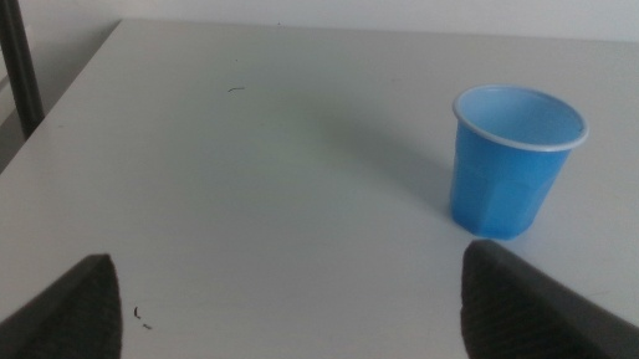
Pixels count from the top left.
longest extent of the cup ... 0.093m
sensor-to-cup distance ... 0.314m
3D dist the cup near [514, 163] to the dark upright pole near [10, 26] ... 0.359m
